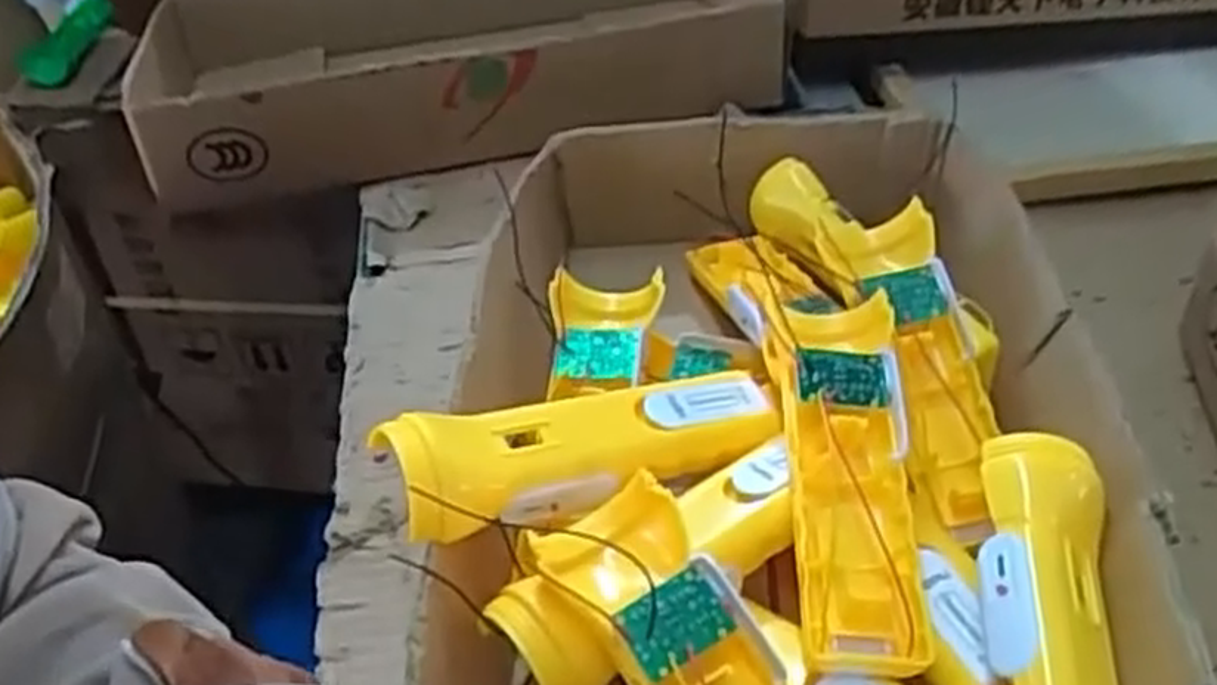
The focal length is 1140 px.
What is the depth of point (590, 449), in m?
0.418
